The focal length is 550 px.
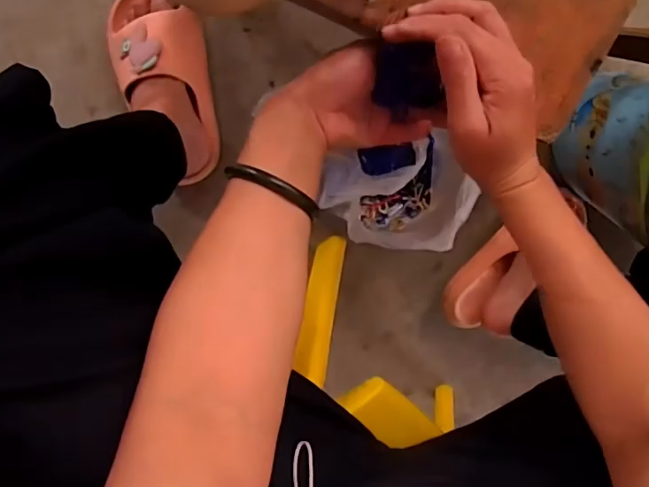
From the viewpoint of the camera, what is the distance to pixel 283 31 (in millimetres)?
640

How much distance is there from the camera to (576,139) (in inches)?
25.12

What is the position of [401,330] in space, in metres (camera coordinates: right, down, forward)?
(0.114, 0.128, 0.795)

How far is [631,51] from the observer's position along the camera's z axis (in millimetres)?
510

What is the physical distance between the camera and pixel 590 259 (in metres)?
0.33

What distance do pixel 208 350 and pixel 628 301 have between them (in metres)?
0.26

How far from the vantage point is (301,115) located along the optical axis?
0.38m

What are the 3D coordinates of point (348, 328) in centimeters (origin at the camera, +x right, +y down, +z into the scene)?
(3.5, 12.4, 79.0)

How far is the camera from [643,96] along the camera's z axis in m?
0.53

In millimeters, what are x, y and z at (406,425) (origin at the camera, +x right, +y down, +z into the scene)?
(78, 175, 502)

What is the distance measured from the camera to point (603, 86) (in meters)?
0.62

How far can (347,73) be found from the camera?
0.38 m

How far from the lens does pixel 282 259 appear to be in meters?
0.33
